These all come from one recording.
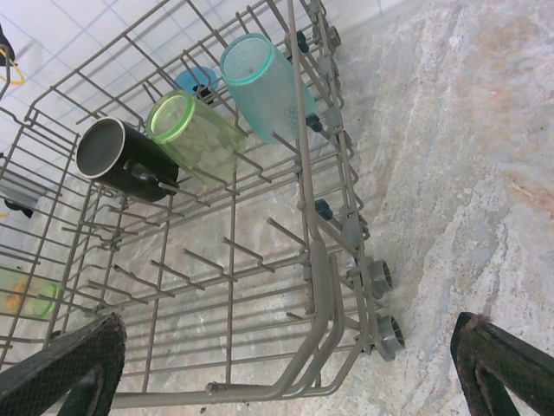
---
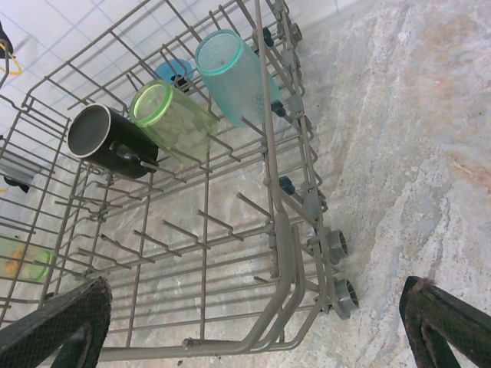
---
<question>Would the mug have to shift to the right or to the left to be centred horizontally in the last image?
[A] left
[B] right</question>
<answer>[B]</answer>
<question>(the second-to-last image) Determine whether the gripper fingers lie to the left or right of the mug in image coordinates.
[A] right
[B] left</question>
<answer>[A]</answer>
